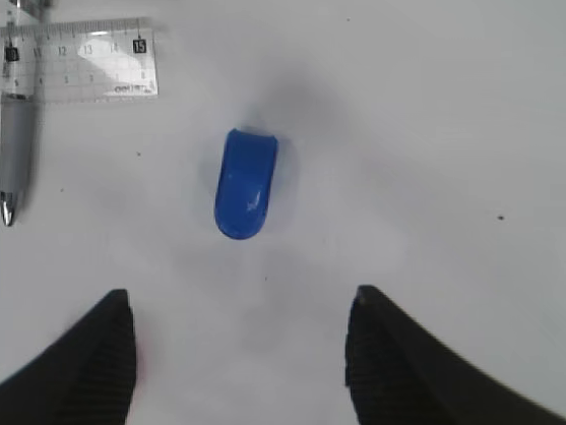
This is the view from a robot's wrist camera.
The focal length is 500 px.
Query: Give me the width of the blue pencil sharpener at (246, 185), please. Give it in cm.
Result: 2 centimetres
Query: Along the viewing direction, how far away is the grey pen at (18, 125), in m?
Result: 0.20 metres
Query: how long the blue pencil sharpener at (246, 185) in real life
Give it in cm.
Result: 4 centimetres
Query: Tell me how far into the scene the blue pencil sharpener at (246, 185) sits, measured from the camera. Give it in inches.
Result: 7 inches
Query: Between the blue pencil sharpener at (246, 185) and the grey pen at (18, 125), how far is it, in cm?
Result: 10 centimetres
